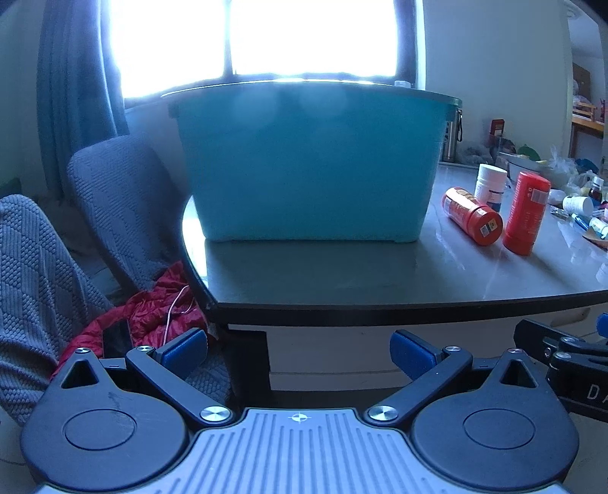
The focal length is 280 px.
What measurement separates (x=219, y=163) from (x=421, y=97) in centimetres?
21.3

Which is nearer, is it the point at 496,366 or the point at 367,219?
the point at 496,366

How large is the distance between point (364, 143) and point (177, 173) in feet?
3.07

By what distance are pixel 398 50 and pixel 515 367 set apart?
1226 mm

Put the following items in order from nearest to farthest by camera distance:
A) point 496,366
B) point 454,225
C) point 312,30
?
point 496,366
point 454,225
point 312,30

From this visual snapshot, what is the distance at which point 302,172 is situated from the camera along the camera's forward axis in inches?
10.94

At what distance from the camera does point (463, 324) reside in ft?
0.79

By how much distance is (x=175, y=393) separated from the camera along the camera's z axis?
6.7cm

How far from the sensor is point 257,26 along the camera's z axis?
0.84m

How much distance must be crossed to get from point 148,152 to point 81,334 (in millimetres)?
660

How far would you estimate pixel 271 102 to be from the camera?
230mm

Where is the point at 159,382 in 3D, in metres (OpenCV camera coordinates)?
(-0.042, 0.035, 0.070)

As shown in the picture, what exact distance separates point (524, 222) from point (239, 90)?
0.37 metres

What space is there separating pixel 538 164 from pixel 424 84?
19.49 inches

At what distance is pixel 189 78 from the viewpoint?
3.024ft

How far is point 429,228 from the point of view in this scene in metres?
0.37

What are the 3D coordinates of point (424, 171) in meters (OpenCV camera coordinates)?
(0.130, -0.098, 0.275)

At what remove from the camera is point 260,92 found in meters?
0.22

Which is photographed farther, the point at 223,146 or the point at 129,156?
the point at 129,156

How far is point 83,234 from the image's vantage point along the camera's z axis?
0.93 metres

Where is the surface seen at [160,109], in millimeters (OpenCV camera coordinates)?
(-536, -577, 860)

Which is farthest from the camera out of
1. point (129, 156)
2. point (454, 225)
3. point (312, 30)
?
point (312, 30)

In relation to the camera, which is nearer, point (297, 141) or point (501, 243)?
point (297, 141)
